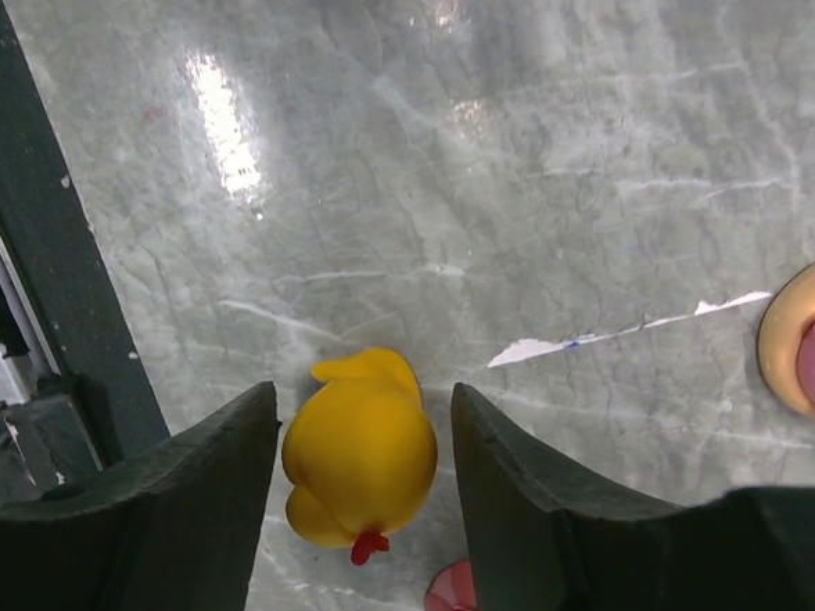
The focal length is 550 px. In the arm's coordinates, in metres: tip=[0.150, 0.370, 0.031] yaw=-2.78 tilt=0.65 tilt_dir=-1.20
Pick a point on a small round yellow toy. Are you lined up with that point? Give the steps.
Small round yellow toy: pixel (361, 442)
Spot straight below the gripper: (362, 397)
Gap right in the image ≈ 0.001 m
Gap up in the image ≈ 0.000 m
Image right, in the arm's axes = (cos(yaw), sin(yaw)) = (cos(-2.78), sin(-2.78)) = (-0.935, -0.354)
Image up, in the arm's axes = (-sin(yaw), cos(yaw)) = (0.354, -0.935)
Move = gap right × image right + gap up × image up = 0.001 × (-0.935, -0.354) + 0.000 × (0.354, -0.935) = (-0.001, 0.000) m
Target = tip + move = (0.150, 0.370) + (-0.001, 0.000) = (0.149, 0.370) m
Distance to move = √((-0.001)² + 0.000²) = 0.001 m
Lined up (within 0.02 m)? 0.001 < 0.02, so yes
